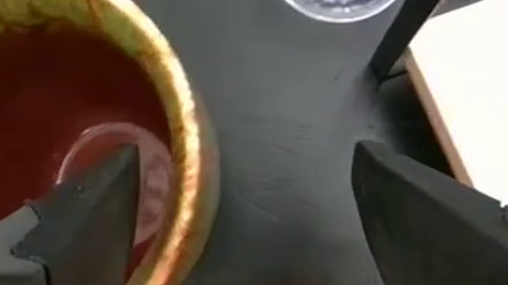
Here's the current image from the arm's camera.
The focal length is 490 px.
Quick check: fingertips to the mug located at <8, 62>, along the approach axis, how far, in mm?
51
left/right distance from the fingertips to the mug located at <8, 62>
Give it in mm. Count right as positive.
-71
